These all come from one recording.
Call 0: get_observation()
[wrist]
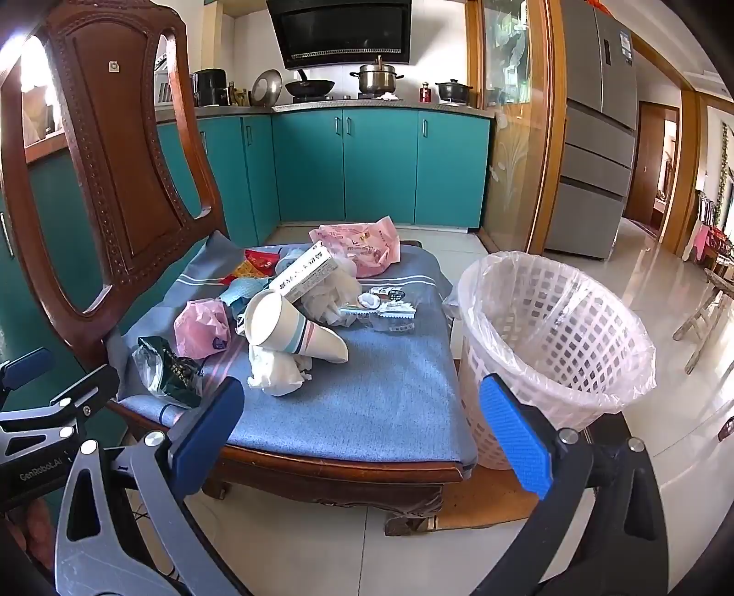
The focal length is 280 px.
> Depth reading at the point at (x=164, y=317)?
34.8cm
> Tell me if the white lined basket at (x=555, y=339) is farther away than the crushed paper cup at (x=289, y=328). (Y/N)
Y
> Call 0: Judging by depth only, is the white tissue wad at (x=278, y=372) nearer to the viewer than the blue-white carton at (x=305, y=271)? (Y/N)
Y
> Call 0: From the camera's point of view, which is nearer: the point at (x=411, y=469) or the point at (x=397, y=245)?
The point at (x=411, y=469)
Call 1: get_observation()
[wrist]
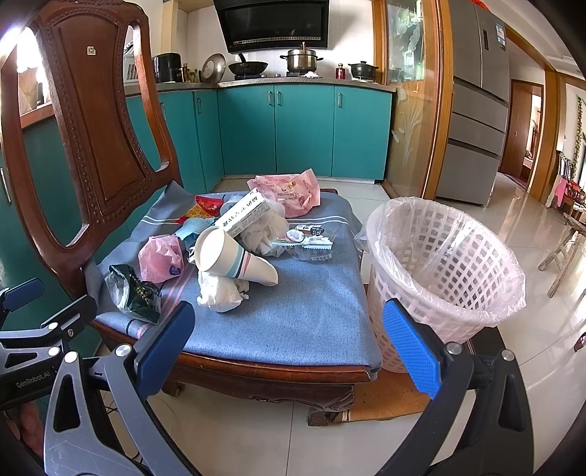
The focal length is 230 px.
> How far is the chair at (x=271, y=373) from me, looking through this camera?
19.3cm
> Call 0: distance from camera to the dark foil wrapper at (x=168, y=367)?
20.1cm
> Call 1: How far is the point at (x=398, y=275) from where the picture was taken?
22.2cm
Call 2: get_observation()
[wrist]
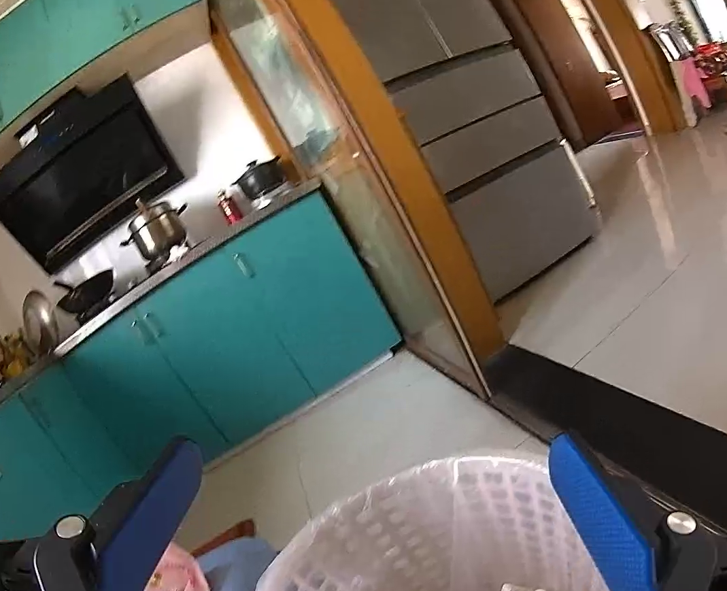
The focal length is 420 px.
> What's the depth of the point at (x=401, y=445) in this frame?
118.8cm
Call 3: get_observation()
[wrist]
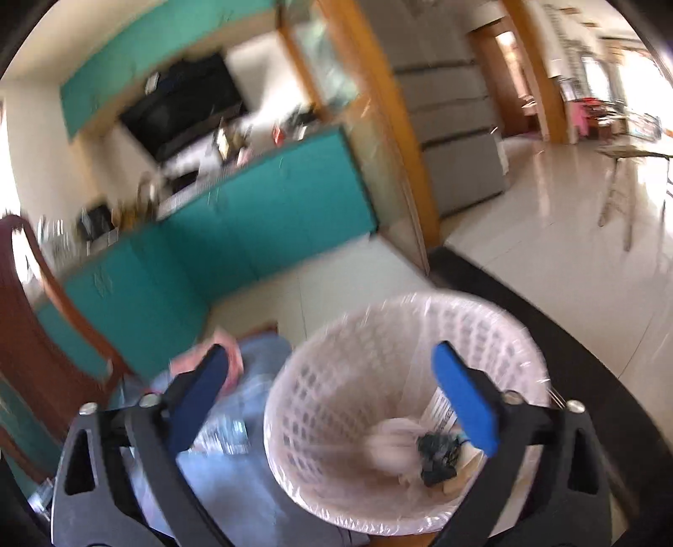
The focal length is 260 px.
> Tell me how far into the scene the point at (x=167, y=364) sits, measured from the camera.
99.9cm
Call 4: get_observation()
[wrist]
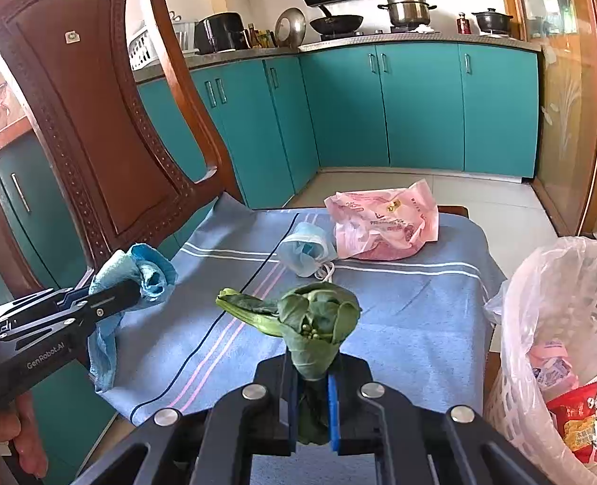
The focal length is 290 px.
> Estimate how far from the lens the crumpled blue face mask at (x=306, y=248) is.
33.2cm
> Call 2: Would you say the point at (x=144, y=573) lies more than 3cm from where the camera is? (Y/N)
Y
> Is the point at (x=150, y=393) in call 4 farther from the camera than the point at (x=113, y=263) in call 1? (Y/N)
N
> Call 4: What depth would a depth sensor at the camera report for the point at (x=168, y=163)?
39.8cm
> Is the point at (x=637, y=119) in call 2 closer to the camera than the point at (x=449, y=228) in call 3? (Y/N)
N
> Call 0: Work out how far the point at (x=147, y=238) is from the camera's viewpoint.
31.4cm
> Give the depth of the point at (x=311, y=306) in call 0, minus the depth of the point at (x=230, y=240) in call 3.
-120.5cm
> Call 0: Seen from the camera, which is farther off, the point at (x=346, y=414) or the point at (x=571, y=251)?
The point at (x=571, y=251)
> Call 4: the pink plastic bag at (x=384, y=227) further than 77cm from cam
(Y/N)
N
